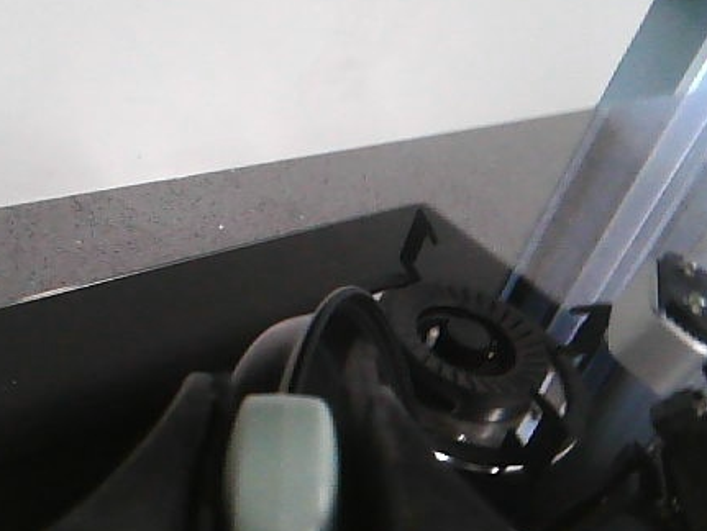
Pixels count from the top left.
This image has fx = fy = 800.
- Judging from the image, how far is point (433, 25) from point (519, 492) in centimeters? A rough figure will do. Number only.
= 45
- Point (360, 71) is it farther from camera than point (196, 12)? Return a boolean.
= true
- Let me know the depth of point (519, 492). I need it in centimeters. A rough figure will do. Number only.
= 50
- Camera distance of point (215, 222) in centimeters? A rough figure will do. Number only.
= 65
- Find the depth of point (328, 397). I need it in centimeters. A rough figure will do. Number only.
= 16
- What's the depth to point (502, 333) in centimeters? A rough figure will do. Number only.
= 58
